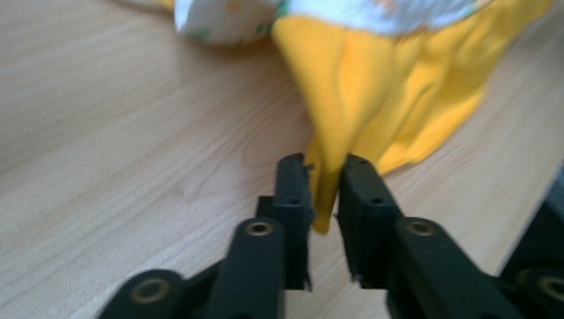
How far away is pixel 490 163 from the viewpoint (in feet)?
0.64

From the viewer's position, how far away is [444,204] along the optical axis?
174 mm

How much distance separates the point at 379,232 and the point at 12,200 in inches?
5.74

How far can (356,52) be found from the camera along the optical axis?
11.2 cm

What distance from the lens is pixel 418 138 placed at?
0.587 ft

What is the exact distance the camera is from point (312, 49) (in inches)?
4.11

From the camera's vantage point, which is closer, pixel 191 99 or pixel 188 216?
pixel 188 216

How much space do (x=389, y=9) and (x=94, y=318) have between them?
0.551ft

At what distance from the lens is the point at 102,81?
0.16 m

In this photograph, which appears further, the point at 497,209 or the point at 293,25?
the point at 497,209

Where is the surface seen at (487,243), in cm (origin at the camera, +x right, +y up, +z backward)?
(11.4, -4.7, -16.9)

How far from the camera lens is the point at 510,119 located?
21.9 cm

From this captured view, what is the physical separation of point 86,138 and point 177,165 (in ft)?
0.14

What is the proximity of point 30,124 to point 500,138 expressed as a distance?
0.27 m

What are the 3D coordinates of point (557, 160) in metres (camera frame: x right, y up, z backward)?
(0.193, 0.000, -0.211)

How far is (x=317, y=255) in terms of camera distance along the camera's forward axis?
5.78 inches

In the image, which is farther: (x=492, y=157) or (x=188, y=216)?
(x=492, y=157)

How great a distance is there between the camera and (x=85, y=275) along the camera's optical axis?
124mm

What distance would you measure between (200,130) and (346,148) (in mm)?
89

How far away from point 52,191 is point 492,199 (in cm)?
23.1

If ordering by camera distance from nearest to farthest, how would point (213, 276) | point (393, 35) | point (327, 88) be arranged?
1. point (213, 276)
2. point (327, 88)
3. point (393, 35)

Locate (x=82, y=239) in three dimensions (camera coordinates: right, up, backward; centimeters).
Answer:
(-8.2, -3.3, -12.9)

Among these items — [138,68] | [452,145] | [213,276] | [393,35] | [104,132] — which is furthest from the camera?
[452,145]
